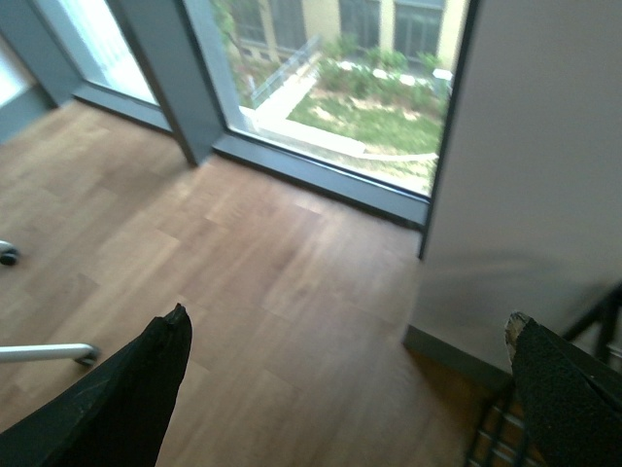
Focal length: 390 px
(1) how much behind pixel [581, 135] is pixel [274, 242]
Measure in millimeters. Number only.
Solution: 750
(2) between pixel [345, 176] and pixel [202, 424] which is further from camera
Solution: pixel [345, 176]
(3) Where along the depth axis is pixel [275, 164], counting from the camera (millimeters)? Number only.
Solution: 1223
(4) Between pixel [345, 176] and pixel [452, 409], what's the distance (millimeters)? Number only.
Solution: 678
(5) Please compute the straight-line distance between pixel [581, 135] and pixel [202, 424]. Measure in millimeters. Number only.
Solution: 814
(6) Judging by depth only, is pixel [452, 409] nearer to the viewer than pixel [536, 65]?
Solution: no
